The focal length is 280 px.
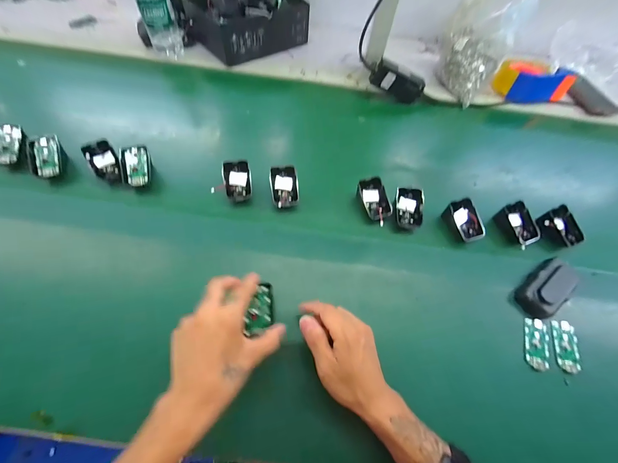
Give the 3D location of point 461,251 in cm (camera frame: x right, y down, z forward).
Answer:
(25.2, 3.3, 46.0)

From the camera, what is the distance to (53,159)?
46.3cm

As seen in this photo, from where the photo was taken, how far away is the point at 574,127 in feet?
2.51

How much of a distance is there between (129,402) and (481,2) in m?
0.99

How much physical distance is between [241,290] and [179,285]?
22.9 cm

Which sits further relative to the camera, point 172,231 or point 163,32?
point 163,32

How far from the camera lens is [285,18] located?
0.64m

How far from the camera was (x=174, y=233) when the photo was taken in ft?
1.59

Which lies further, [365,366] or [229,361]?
[365,366]

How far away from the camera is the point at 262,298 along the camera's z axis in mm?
344

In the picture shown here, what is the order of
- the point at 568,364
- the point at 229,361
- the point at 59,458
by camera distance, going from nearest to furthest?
the point at 229,361 < the point at 568,364 < the point at 59,458

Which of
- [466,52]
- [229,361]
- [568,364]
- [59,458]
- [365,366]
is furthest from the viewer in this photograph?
[466,52]

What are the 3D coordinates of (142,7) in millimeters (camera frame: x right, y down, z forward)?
(-346, -466, 574)

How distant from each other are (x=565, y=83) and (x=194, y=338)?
0.90m

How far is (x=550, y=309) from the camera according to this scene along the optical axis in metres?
0.39

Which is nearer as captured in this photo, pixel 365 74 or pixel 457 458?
pixel 457 458

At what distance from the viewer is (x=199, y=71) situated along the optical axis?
0.71 metres

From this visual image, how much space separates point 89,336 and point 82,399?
2.92 inches

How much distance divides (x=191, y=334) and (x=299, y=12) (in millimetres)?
740

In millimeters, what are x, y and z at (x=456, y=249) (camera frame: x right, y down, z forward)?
(245, 30, 462)

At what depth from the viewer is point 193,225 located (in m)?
0.50

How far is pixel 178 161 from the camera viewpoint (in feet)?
1.66

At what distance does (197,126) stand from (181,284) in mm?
558
